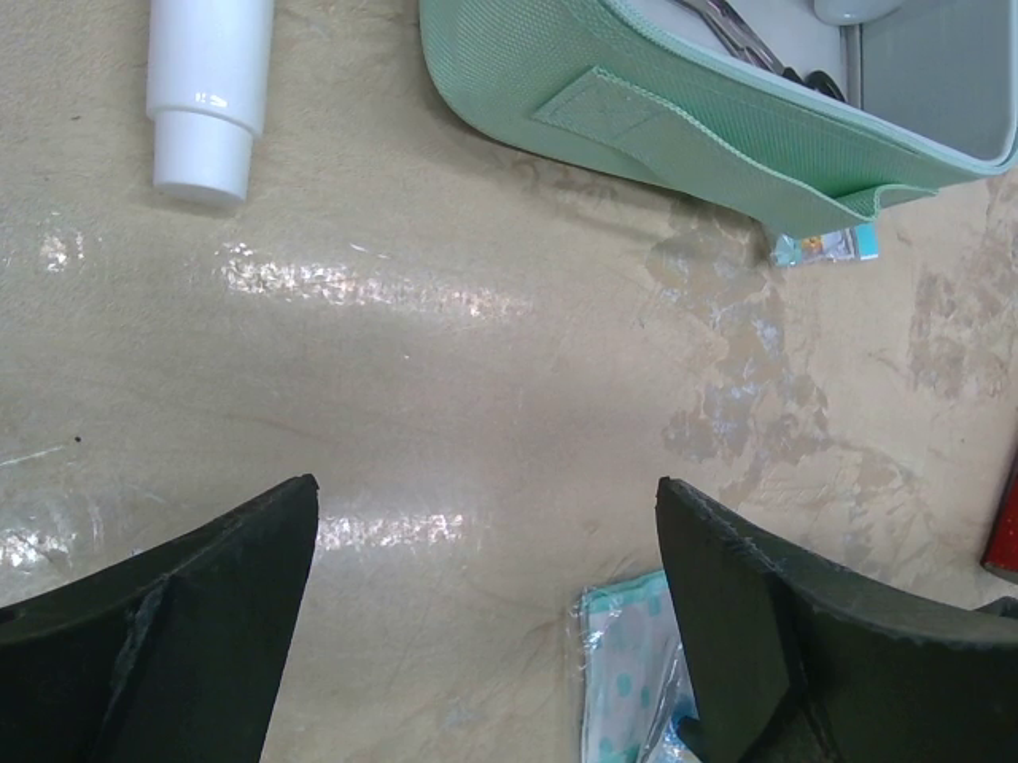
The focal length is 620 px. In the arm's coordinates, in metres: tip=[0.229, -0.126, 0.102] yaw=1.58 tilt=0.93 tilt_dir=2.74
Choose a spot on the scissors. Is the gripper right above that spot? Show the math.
Scissors: pixel (729, 27)
Where the gripper would land: (374, 448)
Offset right in the picture ≈ 0.157 m
Offset up in the picture ≈ 0.189 m
Picture right, in the arm's axes = (cos(yaw), sin(yaw)) = (cos(1.58), sin(1.58)) = (-0.009, 1.000)
Picture up, in the arm's axes = (-sin(yaw), cos(yaw)) = (-1.000, -0.009)
Move = offset right × picture right + offset up × picture up = 0.157 × (-0.009, 1.000) + 0.189 × (-1.000, -0.009) = (-0.190, 0.155) m
Goal = tip + move = (0.229, -0.126) + (-0.190, 0.155) = (0.039, 0.029) m
Length of the move = √((-0.190)² + 0.155²) = 0.245 m
Lined up (within 0.02 m)? 0.245 ≥ 0.02, so no
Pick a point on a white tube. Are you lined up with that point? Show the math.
White tube: pixel (210, 46)
Where the gripper would land: (374, 448)
Offset right in the picture ≈ -0.056 m
Offset up in the picture ≈ 0.119 m
Picture right, in the arm's axes = (cos(yaw), sin(yaw)) = (cos(1.58), sin(1.58)) = (-0.009, 1.000)
Picture up, in the arm's axes = (-sin(yaw), cos(yaw)) = (-1.000, -0.009)
Move = offset right × picture right + offset up × picture up = -0.056 × (-0.009, 1.000) + 0.119 × (-1.000, -0.009) = (-0.118, -0.057) m
Goal = tip + move = (0.229, -0.126) + (-0.118, -0.057) = (0.111, -0.183) m
Length of the move = √((-0.118)² + (-0.057)²) = 0.131 m
Lined up (within 0.02 m)? 0.131 ≥ 0.02, so no
